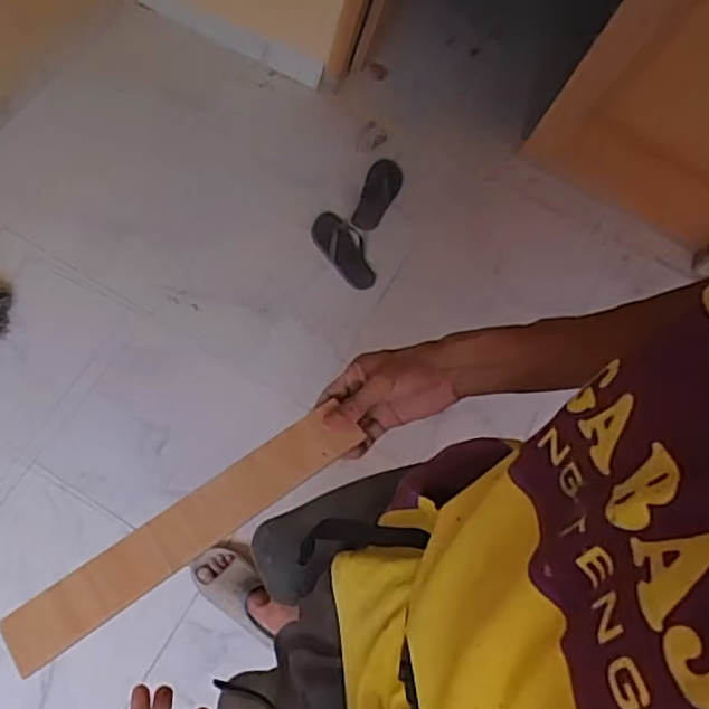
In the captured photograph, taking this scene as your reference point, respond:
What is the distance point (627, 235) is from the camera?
86.90 inches

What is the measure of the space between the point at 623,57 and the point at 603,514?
179.4 cm

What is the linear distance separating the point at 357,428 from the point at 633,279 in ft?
5.70

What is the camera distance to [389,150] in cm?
217.8

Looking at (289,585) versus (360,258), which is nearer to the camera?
(289,585)

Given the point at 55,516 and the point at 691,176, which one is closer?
the point at 55,516

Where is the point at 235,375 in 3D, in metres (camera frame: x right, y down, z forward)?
(-0.332, 0.057, 1.727)

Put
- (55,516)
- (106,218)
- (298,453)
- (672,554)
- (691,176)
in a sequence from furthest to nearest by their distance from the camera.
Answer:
(691,176) → (106,218) → (55,516) → (298,453) → (672,554)

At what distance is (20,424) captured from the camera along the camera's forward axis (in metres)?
1.47

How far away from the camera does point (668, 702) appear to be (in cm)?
26.1

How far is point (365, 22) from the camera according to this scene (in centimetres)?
211.2

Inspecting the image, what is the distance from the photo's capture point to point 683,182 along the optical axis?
207.8 cm

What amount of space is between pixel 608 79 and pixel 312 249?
0.83 meters

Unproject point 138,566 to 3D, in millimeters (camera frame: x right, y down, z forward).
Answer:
(-207, 202, 582)

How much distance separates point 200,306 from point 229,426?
346 mm

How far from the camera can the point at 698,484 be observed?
11.43 inches

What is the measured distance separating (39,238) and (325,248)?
81.6cm

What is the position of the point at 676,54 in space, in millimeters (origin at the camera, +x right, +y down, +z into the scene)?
(701, -692, 1827)

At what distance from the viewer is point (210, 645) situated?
1.42 meters

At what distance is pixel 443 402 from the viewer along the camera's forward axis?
686 mm

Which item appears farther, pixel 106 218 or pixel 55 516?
pixel 106 218

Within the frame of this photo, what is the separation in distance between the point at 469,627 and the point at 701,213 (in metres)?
2.02

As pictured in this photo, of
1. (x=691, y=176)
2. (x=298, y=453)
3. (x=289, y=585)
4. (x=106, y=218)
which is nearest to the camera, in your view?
(x=298, y=453)
